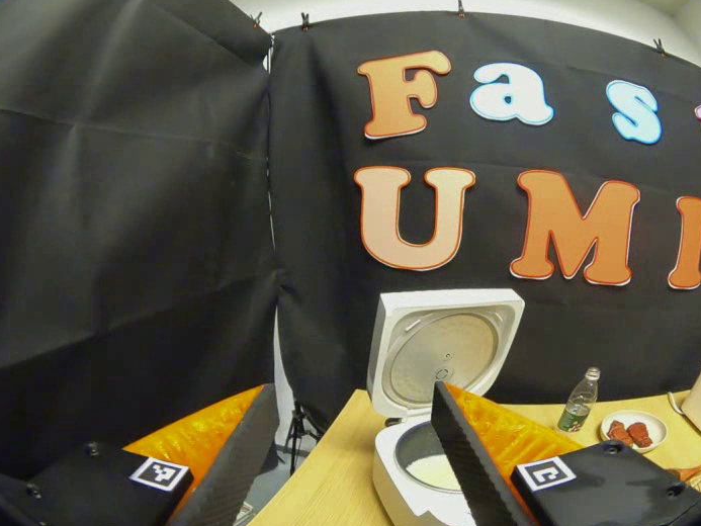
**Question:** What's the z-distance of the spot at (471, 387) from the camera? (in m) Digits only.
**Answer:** 0.436

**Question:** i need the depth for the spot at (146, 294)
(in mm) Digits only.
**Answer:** 517

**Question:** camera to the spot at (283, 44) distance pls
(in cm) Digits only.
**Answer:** 89.1

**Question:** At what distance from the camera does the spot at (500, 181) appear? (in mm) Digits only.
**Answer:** 711

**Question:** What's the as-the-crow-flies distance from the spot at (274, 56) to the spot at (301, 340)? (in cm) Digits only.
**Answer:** 112.4

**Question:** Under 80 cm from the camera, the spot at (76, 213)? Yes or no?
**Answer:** yes

